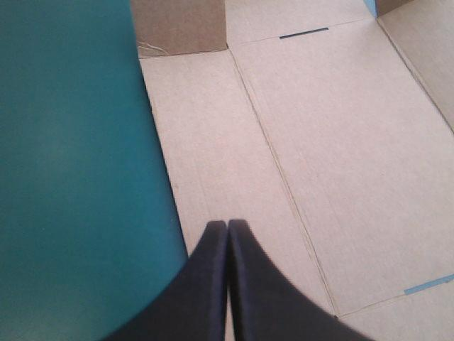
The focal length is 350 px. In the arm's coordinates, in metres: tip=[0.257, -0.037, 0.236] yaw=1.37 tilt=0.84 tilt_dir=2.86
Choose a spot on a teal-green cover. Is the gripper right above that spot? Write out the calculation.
Teal-green cover: at (92, 245)
Going straight down, the gripper lands at: (212, 292)
Gap right in the picture ~ -0.089 m
Gap up in the picture ~ 0.035 m
Picture right, in the arm's axes = (cos(yaw), sin(yaw)) = (cos(1.37), sin(1.37)) = (0.199, 0.980)
Picture up, in the arm's axes = (-sin(yaw), cos(yaw)) = (-0.980, 0.199)
Move = gap right * picture right + gap up * picture up = -0.089 * (0.199, 0.980) + 0.035 * (-0.980, 0.199) = (-0.052, -0.080) m
Target = tip + move = (0.257, -0.037) + (-0.052, -0.080) = (0.205, -0.117) m
Length of the move = sqrt((-0.052)**2 + (-0.080)**2) = 0.095 m
Lined up (within 0.02 m)? 0.095 >= 0.02, so no
